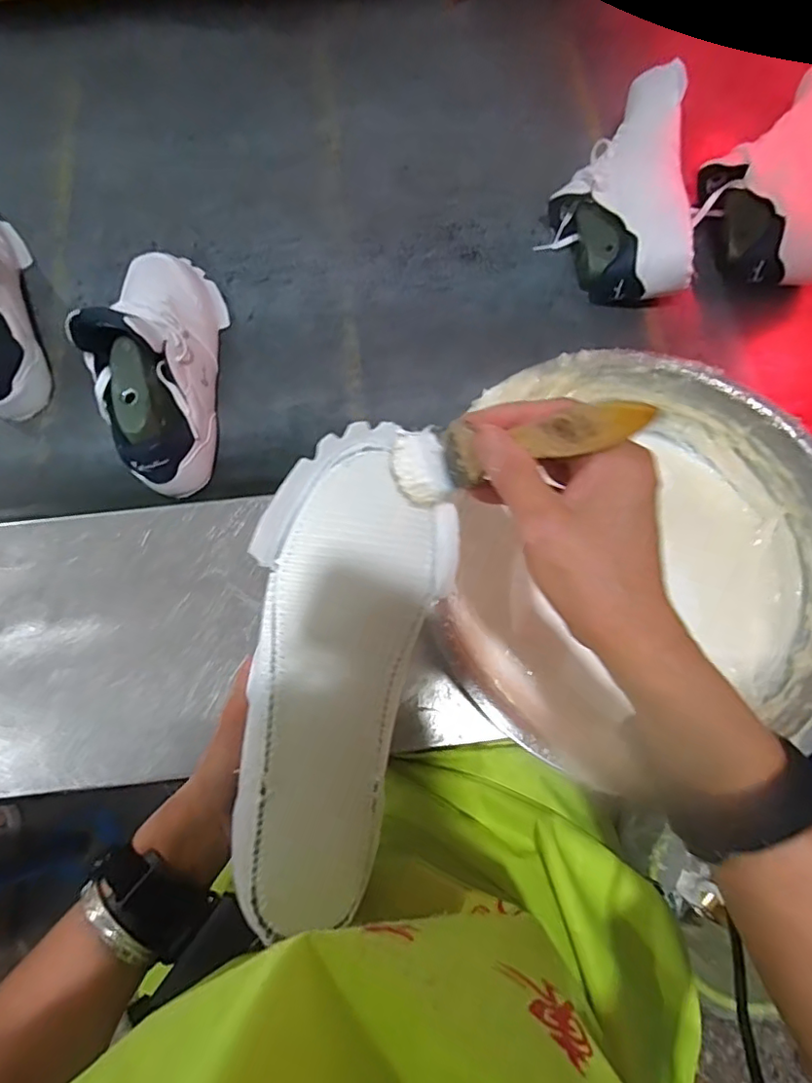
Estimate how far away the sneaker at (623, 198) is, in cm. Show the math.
Edge pixels: (639, 75), (648, 302)
True size parallel to the image plane ≈ 24.8 cm
Size in pixels = √((648 − 639)² + (302 − 75)²) = 227 px
Focal length ≈ 560 px
Depth = focal length × true size / size in pixels = 560 × 24.8 / 227 = 61.2 cm
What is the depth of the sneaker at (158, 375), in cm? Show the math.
Edge pixels: (125, 275), (210, 480)
True size parallel to the image plane ≈ 21.5 cm
Size in pixels = √((210 − 125)² + (480 − 275)²) = 222 px
Depth = focal length × true size / size in pixels = 560 × 21.5 / 222 = 54.2 cm
